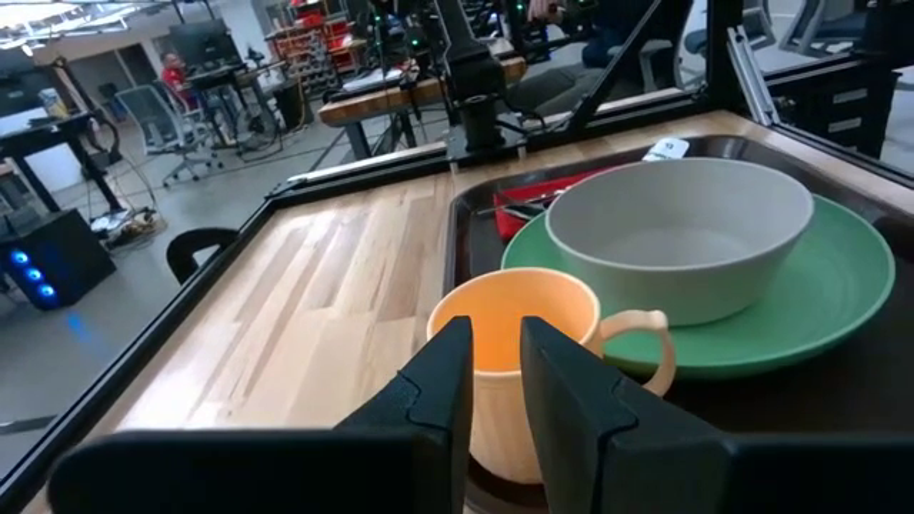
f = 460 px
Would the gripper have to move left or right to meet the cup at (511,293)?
Right!
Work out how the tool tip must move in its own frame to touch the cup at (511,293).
Right 1.9cm; down 5.1cm; forward 14.3cm
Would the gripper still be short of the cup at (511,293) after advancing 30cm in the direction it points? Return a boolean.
False
